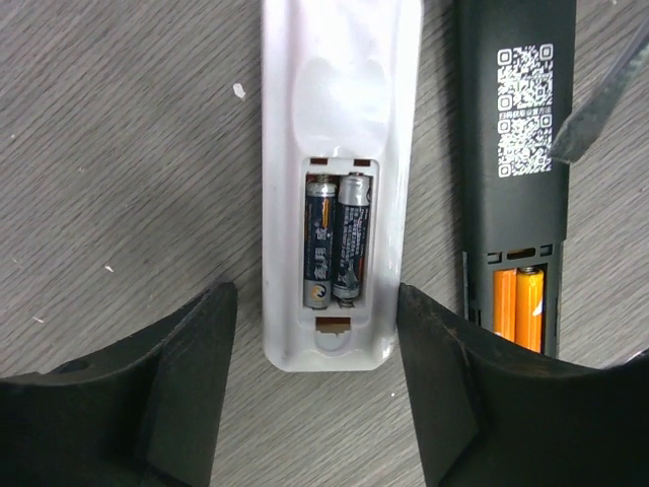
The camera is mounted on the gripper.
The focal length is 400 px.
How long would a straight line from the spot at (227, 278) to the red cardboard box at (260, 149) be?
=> There isn't a red cardboard box in this view.
Where in the image can you see the black remote?
=> (512, 203)
At which pixel can you see the white remote, and how far away, in mm?
=> (340, 91), 119 millimeters
Let me know whether the spot at (107, 280) is farther from the camera than 200 millimeters.
=> No.
